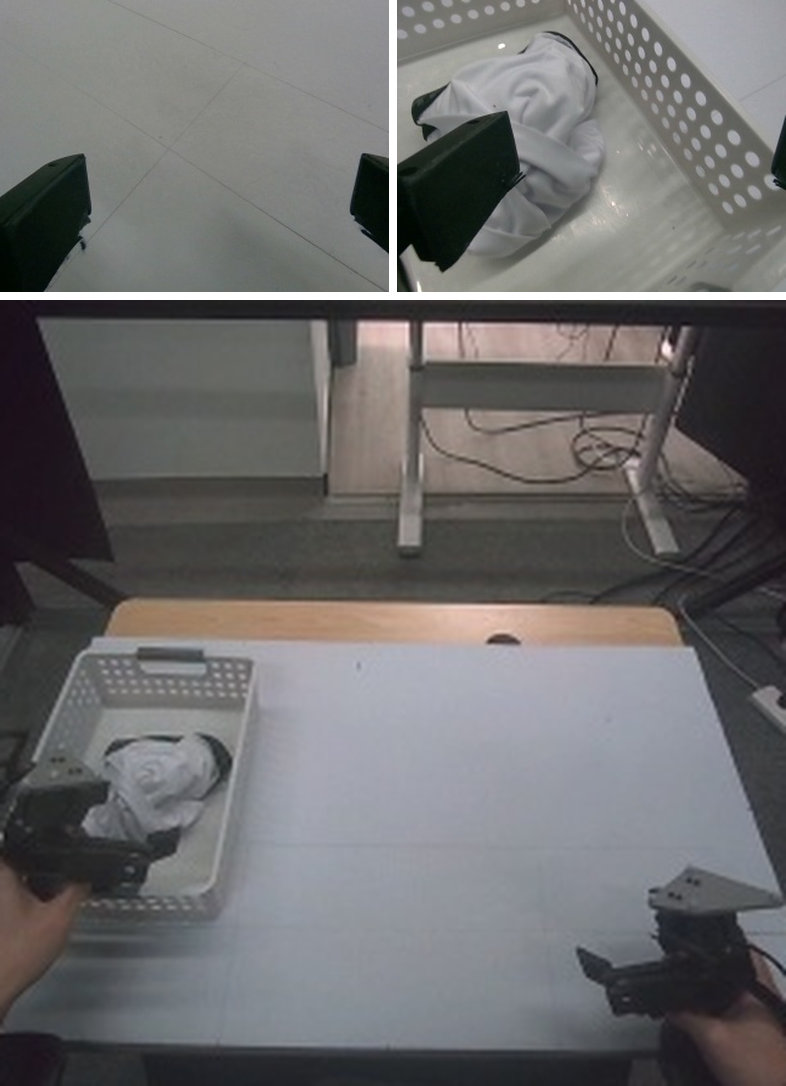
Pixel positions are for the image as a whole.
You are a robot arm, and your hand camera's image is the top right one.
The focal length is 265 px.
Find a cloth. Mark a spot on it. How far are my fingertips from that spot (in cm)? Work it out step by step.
Where the fingertips would meet: pixel (637, 134), depth ≈ 10.8 cm
Cloth: pixel (544, 116), depth ≈ 14.8 cm
Ahead = object depth − fingertip depth = 14.8 − 10.8 = 4.0 cm
Right of the fingertips ≈ -5.0 cm
Down from the fingertips ≈ -1.2 cm
Straight-line distance = √(ahead² + right² + down²) = √(4.0² + (-5.0)² + (-1.2)²) = 6.5 cm
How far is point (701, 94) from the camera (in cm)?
15.4
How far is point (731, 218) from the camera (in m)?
0.176
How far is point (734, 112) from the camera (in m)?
0.139
